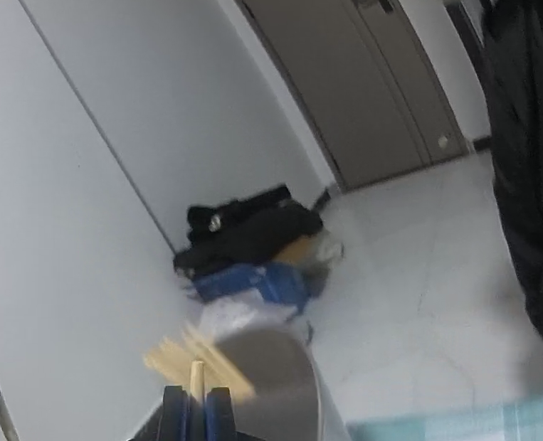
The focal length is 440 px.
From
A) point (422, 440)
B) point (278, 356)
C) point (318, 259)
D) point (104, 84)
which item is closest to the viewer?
point (278, 356)

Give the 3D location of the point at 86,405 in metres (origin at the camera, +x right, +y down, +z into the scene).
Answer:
(-0.517, 0.518, 1.081)

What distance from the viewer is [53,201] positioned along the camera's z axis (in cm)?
119.6

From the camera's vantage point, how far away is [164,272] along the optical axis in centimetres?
147.6

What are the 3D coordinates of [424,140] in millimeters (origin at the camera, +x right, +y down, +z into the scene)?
(897, -481, 2431)

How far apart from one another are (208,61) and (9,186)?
1.345 metres

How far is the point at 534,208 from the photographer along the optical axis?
41.8 centimetres

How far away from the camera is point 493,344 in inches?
38.07

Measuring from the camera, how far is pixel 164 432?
87 mm

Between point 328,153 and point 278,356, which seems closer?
point 278,356

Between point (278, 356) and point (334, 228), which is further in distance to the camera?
point (334, 228)

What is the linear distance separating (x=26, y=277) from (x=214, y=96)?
134.4 centimetres

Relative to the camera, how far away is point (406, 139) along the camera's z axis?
8.134 ft

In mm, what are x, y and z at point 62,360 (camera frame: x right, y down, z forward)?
(-574, 382, 1067)

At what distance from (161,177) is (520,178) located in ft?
4.545

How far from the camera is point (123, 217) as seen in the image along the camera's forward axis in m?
1.403

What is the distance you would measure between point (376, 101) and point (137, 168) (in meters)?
1.520

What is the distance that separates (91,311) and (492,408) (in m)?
1.135

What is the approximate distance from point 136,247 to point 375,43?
1751mm

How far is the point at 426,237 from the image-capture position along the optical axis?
66.62 inches

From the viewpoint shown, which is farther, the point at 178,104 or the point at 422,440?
the point at 178,104

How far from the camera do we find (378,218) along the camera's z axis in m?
2.123

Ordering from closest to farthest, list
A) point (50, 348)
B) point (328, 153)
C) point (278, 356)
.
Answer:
point (278, 356), point (50, 348), point (328, 153)
